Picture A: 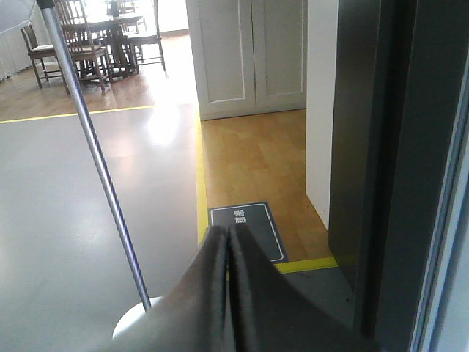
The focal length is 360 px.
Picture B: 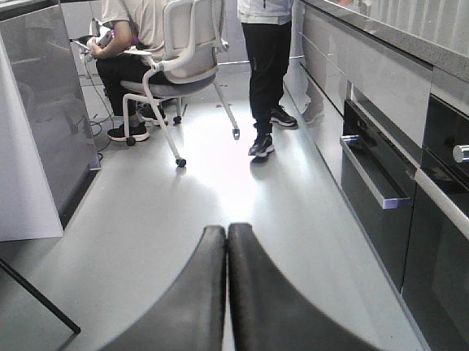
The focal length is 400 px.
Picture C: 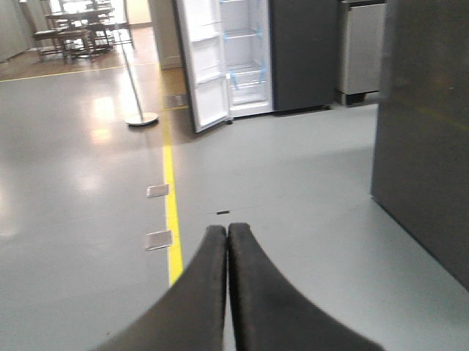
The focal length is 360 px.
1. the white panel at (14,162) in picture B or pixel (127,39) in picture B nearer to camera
The white panel at (14,162) in picture B.
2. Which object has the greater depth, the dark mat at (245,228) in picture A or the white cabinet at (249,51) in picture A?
The white cabinet, I'd say.
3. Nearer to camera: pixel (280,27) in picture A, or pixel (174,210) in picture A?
That would be pixel (174,210) in picture A.
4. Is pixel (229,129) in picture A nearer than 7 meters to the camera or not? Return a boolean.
true
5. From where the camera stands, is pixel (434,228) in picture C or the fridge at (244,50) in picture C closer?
Pixel (434,228) in picture C is closer.
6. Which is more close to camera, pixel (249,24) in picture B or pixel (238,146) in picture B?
Pixel (249,24) in picture B is closest.
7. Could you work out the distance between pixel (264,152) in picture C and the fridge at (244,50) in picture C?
That's roughly 1.24 meters.
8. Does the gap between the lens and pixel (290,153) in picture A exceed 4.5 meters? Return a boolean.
false
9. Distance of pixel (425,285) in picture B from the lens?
It's roughly 1.01 meters from the lens.
